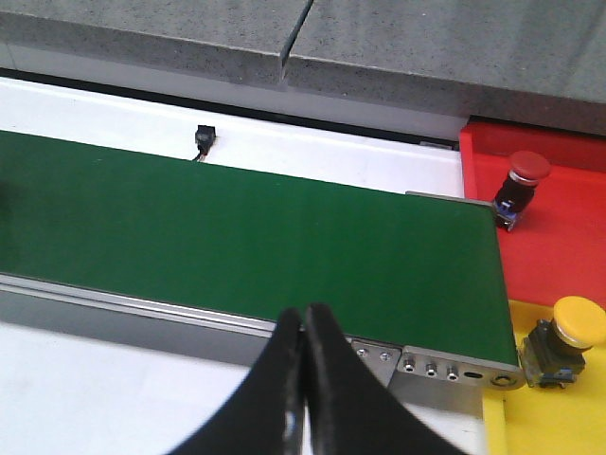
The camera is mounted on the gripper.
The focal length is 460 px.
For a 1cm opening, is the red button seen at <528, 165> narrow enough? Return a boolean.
false

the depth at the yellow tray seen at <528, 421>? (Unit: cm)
~34.6cm

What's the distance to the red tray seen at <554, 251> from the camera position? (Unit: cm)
~46.6cm

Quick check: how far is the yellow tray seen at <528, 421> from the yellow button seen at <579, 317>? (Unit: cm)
~8.9cm

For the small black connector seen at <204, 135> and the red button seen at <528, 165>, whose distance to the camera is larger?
the small black connector

